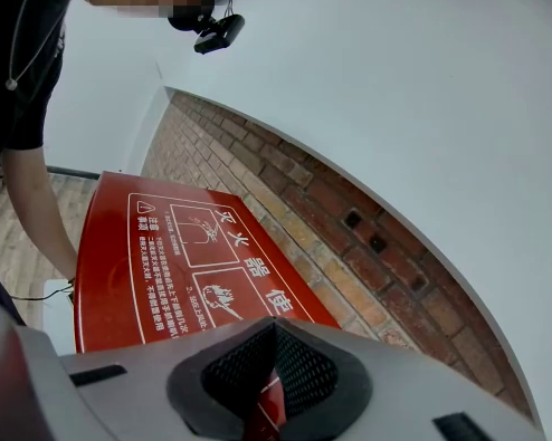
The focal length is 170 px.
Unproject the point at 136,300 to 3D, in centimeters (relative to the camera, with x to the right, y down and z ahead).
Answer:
(-7.7, 4.3, 7.1)

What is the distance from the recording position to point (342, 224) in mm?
385

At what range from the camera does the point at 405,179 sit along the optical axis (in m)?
0.205

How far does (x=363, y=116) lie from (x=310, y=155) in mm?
220

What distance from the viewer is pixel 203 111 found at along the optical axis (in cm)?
92.6

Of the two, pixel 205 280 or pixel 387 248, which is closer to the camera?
pixel 205 280

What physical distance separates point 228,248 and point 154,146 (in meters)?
2.104

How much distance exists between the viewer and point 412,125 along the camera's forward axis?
0.200 m

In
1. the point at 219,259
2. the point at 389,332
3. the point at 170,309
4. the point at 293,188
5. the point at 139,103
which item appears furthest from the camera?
the point at 139,103

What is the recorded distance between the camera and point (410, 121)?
202mm

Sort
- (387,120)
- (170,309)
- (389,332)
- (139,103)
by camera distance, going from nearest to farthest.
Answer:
1. (170,309)
2. (387,120)
3. (389,332)
4. (139,103)

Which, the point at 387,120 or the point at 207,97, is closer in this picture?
the point at 387,120

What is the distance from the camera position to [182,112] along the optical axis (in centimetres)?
118.9

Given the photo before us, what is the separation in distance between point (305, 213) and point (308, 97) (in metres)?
0.275

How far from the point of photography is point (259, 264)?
0.520ft

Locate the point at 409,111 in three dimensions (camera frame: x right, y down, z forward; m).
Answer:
(0.207, -0.176, 0.203)

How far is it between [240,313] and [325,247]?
0.332m

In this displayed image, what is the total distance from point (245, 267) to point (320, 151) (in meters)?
0.241

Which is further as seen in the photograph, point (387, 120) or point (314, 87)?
point (314, 87)

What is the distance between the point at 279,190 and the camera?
1.659 feet

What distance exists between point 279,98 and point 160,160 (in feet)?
4.743

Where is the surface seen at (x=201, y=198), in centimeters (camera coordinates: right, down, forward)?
(-9.2, -2.9, 20.1)

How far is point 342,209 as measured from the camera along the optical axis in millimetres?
391
